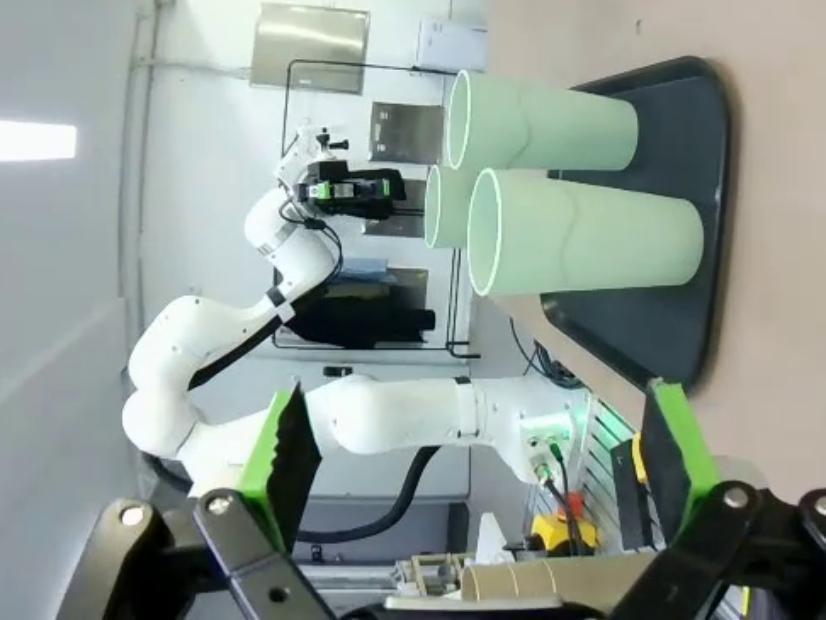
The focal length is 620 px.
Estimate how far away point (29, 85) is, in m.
2.520
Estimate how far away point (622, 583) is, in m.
0.631
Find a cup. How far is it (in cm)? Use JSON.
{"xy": [541, 233], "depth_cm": 38.7}
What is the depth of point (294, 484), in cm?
12.3
